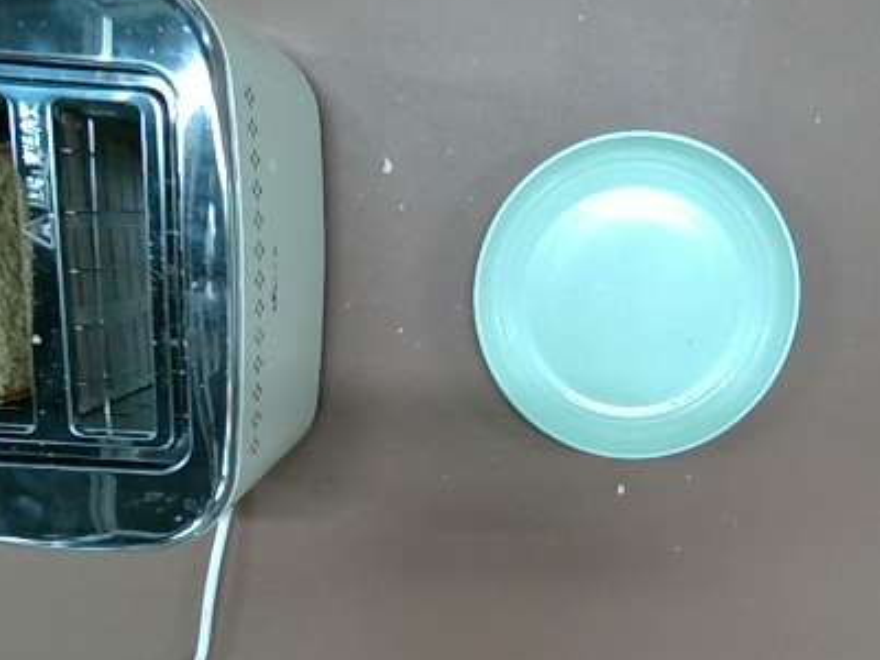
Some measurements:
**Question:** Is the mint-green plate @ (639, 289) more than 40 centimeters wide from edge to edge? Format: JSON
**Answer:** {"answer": false}

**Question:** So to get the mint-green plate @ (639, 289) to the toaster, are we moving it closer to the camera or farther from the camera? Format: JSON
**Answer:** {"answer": "closer"}

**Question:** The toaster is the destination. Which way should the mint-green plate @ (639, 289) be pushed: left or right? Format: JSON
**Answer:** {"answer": "left"}

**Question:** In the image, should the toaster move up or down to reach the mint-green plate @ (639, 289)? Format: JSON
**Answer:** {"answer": "down"}

